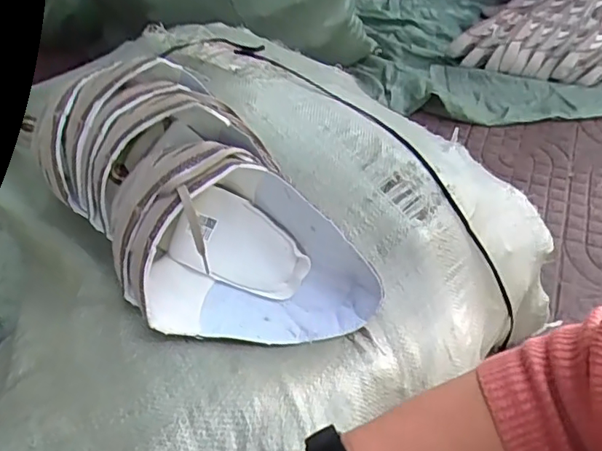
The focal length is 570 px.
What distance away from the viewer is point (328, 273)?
1.879ft

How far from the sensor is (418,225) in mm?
645

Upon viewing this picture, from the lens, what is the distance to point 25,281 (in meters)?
0.603

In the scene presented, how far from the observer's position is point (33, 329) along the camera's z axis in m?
0.565

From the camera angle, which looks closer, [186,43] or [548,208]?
[186,43]

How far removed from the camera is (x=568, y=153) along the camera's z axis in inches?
52.51

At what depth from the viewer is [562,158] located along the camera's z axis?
4.344ft

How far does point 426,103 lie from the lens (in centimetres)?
136.5

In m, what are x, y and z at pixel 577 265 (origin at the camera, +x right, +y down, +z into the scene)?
(0.533, 0.076, 1.089)

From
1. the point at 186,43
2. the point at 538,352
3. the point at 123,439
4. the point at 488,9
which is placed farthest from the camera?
the point at 488,9

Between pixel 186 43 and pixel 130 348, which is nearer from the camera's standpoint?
pixel 130 348

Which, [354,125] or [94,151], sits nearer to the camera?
[94,151]

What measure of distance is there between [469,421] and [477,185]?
46.0cm

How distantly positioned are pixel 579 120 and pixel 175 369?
1.268 m

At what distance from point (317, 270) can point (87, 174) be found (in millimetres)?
240

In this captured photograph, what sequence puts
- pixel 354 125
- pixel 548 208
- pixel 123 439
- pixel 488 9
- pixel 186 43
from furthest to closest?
pixel 488 9, pixel 548 208, pixel 186 43, pixel 354 125, pixel 123 439

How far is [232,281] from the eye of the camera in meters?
0.562

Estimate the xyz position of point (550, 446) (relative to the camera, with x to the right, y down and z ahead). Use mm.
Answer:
(143, 127, 323)

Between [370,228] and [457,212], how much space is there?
11.2cm

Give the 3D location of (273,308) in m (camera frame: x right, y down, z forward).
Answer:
(-0.028, 0.084, 0.570)

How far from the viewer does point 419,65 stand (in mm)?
1482

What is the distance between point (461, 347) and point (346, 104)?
14.39 inches

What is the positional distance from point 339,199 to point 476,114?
0.873m
